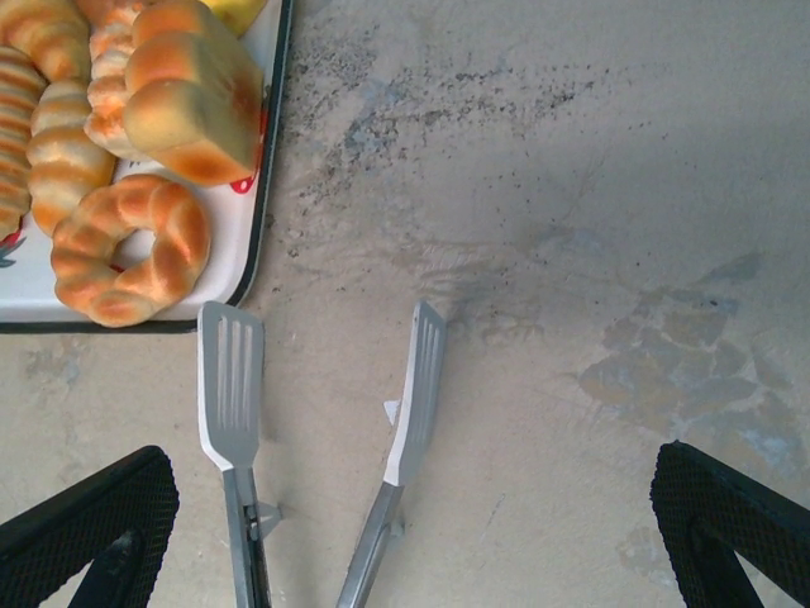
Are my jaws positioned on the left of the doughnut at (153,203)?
no
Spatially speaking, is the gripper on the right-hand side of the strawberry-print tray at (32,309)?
yes
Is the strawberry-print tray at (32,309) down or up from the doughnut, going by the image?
down
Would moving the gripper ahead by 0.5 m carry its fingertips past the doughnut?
yes
